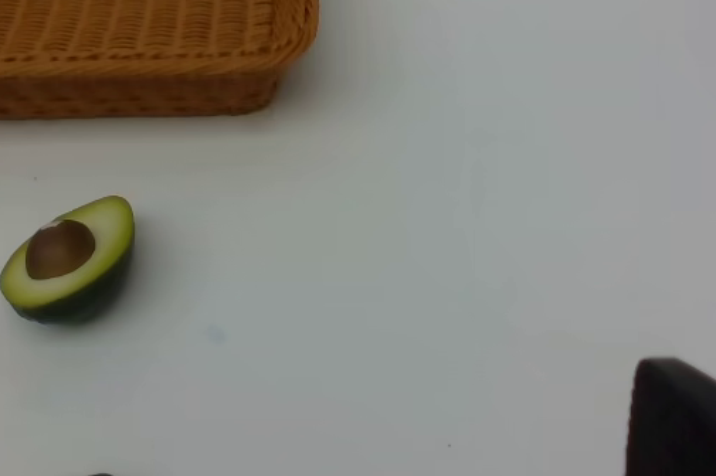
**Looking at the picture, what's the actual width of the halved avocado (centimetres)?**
7.5 cm

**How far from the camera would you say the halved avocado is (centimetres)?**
43.8 cm

